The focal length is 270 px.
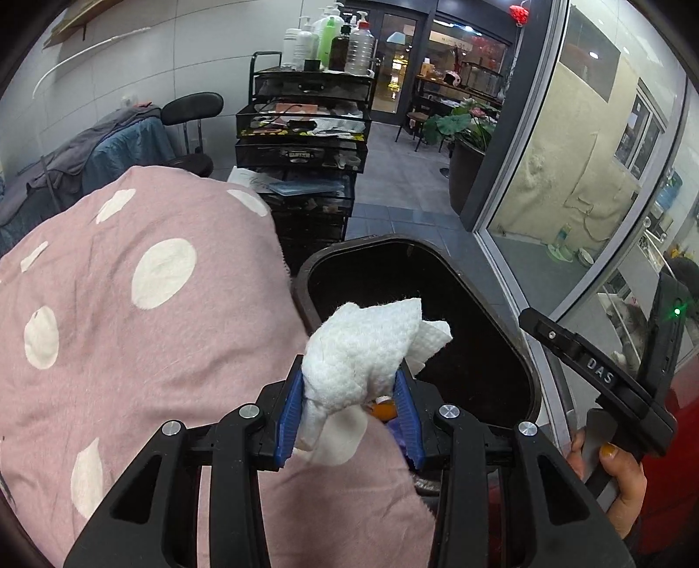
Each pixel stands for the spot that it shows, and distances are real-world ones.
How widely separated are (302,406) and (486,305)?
0.275m

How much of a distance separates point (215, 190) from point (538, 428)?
367 millimetres

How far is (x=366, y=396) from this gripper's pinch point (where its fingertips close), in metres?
0.025

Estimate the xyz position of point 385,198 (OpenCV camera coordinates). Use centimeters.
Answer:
(25.6, -70.5, 189.5)

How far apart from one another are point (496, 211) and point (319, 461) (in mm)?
1633

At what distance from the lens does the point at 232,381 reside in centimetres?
14.1

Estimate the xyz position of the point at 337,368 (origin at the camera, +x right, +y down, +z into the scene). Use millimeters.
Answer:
(-5, 29, 103)

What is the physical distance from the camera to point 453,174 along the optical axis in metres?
1.825

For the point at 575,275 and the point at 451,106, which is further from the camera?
the point at 451,106

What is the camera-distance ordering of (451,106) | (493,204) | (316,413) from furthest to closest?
(451,106) → (493,204) → (316,413)

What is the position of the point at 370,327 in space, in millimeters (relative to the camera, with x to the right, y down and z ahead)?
(8, 14, 112)

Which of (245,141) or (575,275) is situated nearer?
(245,141)

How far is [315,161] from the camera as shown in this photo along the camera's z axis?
0.599m

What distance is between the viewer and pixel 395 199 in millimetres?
1907

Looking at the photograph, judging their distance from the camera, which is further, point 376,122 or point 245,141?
point 376,122

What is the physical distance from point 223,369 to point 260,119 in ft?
2.189

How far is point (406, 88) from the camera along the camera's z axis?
306.7 centimetres

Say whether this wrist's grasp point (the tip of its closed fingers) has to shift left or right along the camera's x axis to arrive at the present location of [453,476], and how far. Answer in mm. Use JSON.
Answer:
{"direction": "right", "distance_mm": 25}

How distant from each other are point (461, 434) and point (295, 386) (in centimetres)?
6.0

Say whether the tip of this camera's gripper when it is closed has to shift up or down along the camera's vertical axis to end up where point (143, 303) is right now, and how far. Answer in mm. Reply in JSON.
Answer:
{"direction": "up", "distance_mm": 27}

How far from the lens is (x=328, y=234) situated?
955 mm

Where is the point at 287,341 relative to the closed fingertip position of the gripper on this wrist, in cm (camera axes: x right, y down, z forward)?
(-4.9, 0.2, 7.2)

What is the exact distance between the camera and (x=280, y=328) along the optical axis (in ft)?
0.667

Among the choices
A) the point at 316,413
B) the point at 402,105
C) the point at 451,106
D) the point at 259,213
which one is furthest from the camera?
the point at 402,105

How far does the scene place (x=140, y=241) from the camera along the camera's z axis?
0.645 feet

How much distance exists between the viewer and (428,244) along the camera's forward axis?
0.357m

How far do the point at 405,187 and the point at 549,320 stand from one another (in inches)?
84.26
